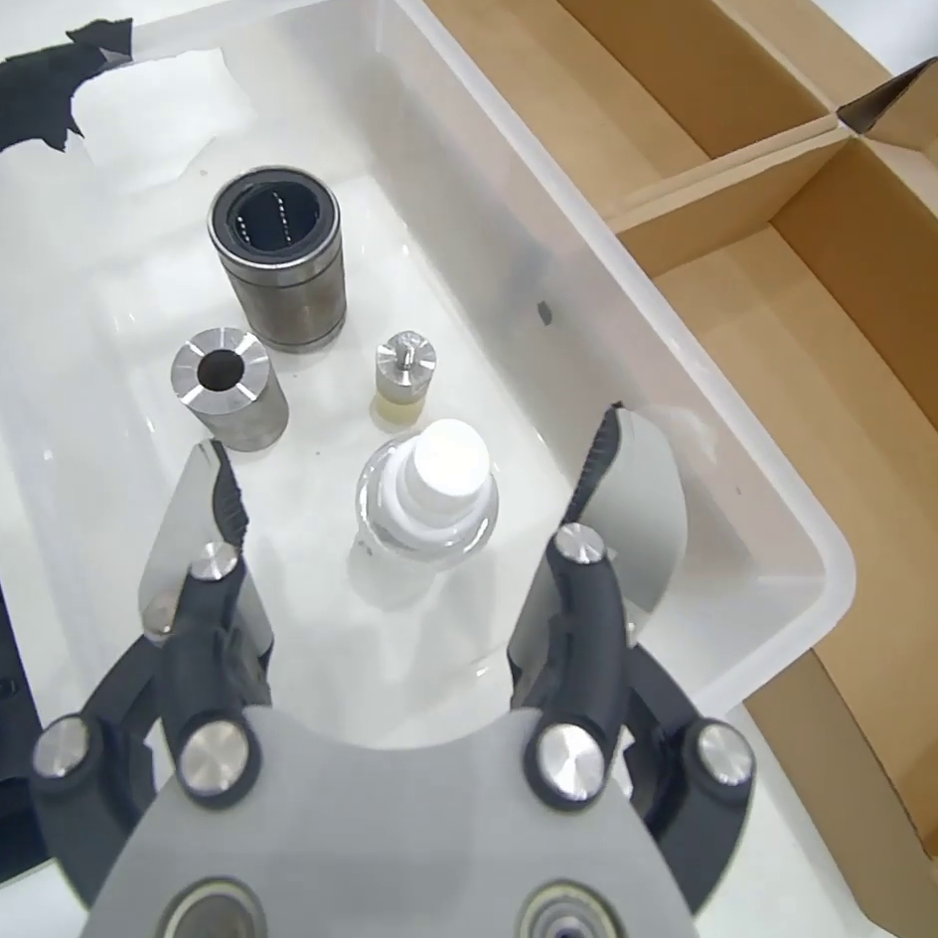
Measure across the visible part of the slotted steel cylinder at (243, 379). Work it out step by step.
Physical size ≈ 3.5 cm
Edge pixels: (199, 421), (268, 356)
Size in the image = √((268 − 199)² + (421 − 356)²) = 95 px
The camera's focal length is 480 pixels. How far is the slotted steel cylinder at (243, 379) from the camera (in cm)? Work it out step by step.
Distance from the camera = focal length × physical size / size in the image = 480 × 3.5 / 95 = 17.7 cm
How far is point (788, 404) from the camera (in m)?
0.248
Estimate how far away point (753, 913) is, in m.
0.176
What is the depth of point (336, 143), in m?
0.248
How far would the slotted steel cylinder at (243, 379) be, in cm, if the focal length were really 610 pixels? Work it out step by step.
Distance from the camera = focal length × physical size / size in the image = 610 × 3.5 / 95 = 22.5 cm
